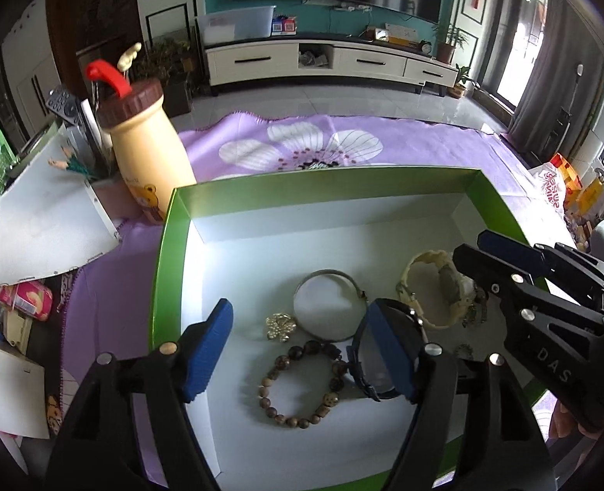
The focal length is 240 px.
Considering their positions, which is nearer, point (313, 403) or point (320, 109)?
point (313, 403)

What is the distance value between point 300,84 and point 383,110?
2.078ft

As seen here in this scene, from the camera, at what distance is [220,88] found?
1.339m

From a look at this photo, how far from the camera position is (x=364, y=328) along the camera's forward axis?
0.155 m

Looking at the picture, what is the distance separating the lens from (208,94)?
1.372m

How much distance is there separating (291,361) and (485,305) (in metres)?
0.185

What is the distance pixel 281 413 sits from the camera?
0.136 metres

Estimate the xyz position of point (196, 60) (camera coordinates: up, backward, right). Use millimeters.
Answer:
(1251, -1133, -719)

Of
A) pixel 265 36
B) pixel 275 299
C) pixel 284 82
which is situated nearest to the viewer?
pixel 275 299

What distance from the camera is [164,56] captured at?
3.293 ft

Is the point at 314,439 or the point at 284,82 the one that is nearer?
the point at 314,439

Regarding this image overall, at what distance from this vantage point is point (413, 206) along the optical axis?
0.212 meters

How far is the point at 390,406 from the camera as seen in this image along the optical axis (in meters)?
0.138

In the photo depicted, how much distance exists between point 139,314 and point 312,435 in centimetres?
17.1

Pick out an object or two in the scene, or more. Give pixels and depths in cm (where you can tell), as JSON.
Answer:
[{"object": "small gold-coloured brooch", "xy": [281, 327], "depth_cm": 16.2}, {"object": "dark-rimmed wristwatch", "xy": [372, 366], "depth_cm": 15.5}, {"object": "thin silver metal bangle", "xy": [331, 304]}, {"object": "white floor", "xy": [261, 102], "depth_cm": 129.4}, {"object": "white flower", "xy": [357, 144], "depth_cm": 30.4}]

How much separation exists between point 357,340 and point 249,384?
0.083 metres

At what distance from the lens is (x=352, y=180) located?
0.173 meters

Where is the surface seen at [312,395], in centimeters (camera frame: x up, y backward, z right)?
(-10.6, -14.5, 0.8)
